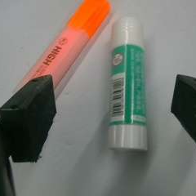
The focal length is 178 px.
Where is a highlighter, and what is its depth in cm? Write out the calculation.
Position in the image: (66, 49)
Edge pixels: (54, 40), (76, 57)
Apparent size = sqrt((76 - 54)^2 + (57 - 40)^2) = 28 px
Physical size ≈ 2.3 cm
Depth = focal length * physical size / apparent size = 178 * 2.3 / 28 = 14.6 cm
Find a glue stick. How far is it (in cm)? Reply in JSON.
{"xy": [127, 86], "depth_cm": 11.5}
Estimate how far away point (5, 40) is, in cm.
17.2
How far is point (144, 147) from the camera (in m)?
0.107
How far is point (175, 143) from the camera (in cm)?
12.4
